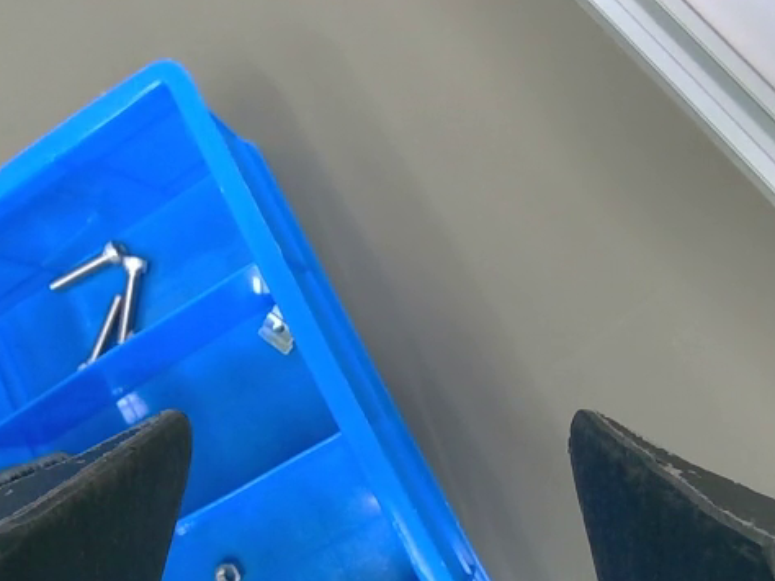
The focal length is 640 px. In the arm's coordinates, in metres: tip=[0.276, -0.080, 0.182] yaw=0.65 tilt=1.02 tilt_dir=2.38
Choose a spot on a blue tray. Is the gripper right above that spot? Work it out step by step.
Blue tray: at (313, 488)
Spot straight below the gripper: (464, 424)
Error right in the image ≈ -0.075 m
Error up in the image ≈ -0.032 m
Image right, in the arm's axes = (cos(yaw), sin(yaw)) = (cos(0.65), sin(0.65)) = (0.796, 0.605)
Image up, in the arm's axes = (-sin(yaw), cos(yaw)) = (-0.605, 0.796)
Move = error right * image right + error up * image up = -0.075 * (0.796, 0.605) + (-0.032) * (-0.605, 0.796) = (-0.040, -0.071) m
Goal = tip + move = (0.276, -0.080) + (-0.040, -0.071) = (0.236, -0.151) m
Distance to move = sqrt((-0.040)^2 + (-0.071)^2) = 0.081 m
Lined up (within 0.02 m)? 0.081 >= 0.02, so no
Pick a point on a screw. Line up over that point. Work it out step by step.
Screw: at (111, 251)
Spot straight below the gripper: (464, 424)
Error right in the image ≈ -0.185 m
Error up in the image ≈ 0.090 m
Image right, in the arm's axes = (cos(yaw), sin(yaw)) = (cos(0.65), sin(0.65)) = (0.796, 0.605)
Image up, in the arm's axes = (-sin(yaw), cos(yaw)) = (-0.605, 0.796)
Move = error right * image right + error up * image up = -0.185 * (0.796, 0.605) + 0.090 * (-0.605, 0.796) = (-0.202, -0.040) m
Goal = tip + move = (0.276, -0.080) + (-0.202, -0.040) = (0.074, -0.120) m
Distance to move = sqrt((-0.202)^2 + (-0.040)^2) = 0.206 m
Lined up to begin with (within 0.02 m)? 0.206 >= 0.02, so no
